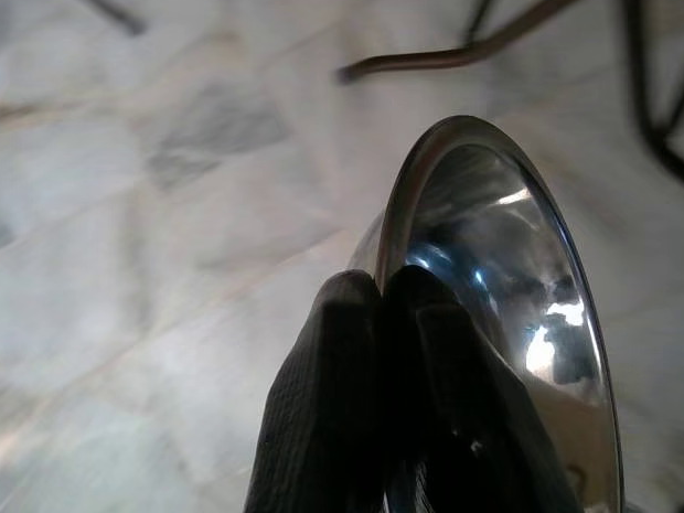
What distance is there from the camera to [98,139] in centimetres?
78.1

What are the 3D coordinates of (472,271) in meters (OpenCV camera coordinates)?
(0.058, 0.007, 0.197)

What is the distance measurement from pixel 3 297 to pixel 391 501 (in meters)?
0.935

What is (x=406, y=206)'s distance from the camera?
0.106m

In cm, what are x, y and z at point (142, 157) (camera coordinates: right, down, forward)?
(-33.9, -16.9, 76.1)

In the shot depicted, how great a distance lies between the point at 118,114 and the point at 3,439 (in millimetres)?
561

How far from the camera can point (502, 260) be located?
198mm

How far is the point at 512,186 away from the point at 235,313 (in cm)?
50.7

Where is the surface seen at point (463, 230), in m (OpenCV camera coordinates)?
(0.051, -0.011, 0.187)

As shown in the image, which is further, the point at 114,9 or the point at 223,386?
the point at 114,9

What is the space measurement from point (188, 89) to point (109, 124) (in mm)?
154

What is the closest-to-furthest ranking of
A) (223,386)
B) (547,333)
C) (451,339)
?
(451,339)
(547,333)
(223,386)

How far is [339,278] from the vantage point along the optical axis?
0.088 metres

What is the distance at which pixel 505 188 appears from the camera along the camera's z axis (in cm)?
18.2

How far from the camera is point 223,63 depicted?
29.85 inches

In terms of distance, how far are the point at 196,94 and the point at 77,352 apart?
1.527ft

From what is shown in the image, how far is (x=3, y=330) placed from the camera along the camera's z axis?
77.1cm

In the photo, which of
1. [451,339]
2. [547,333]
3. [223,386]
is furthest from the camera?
[223,386]

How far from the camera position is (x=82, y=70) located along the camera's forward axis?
804mm

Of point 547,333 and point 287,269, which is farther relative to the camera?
point 287,269

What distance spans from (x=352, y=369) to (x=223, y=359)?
588 millimetres

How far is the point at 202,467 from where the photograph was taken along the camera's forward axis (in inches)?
23.11

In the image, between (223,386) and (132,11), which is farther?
(132,11)
